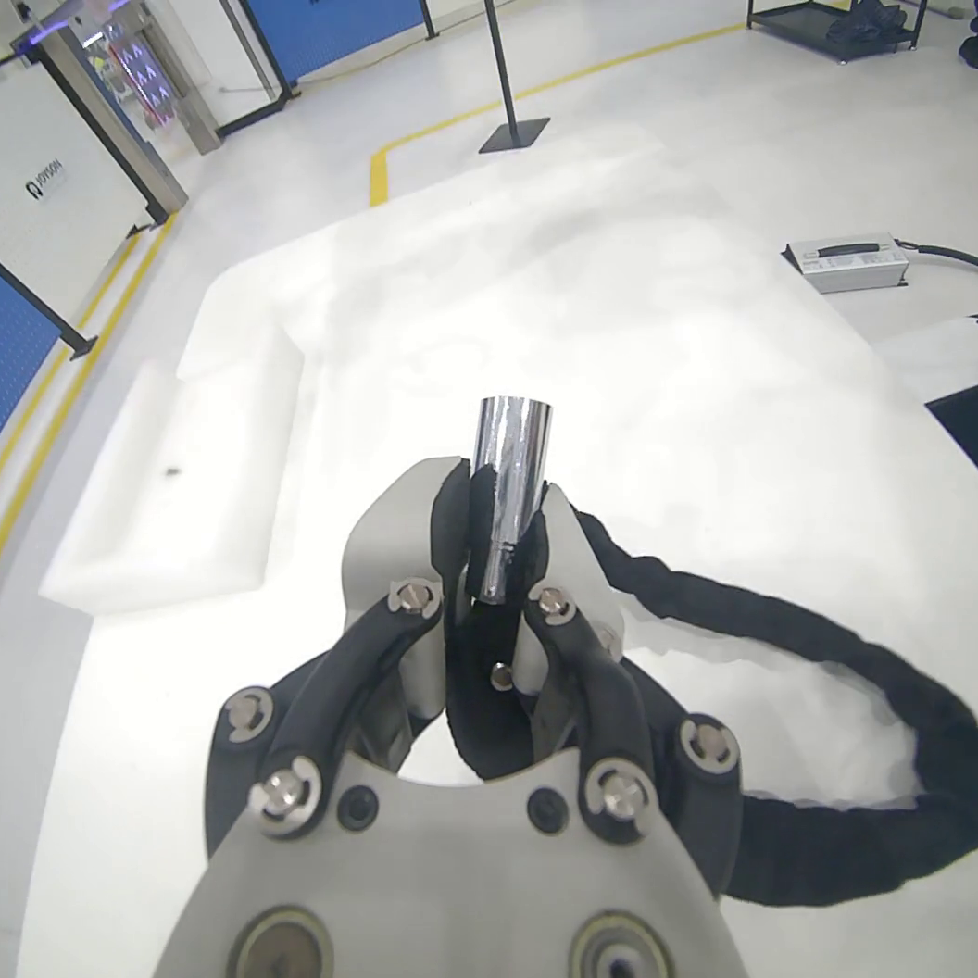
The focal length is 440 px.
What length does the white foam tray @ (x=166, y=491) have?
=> It's about 10 inches long.
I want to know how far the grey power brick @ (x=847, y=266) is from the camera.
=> Maybe 40 inches.
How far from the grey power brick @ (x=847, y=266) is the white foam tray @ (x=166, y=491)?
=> Close to 58 inches.
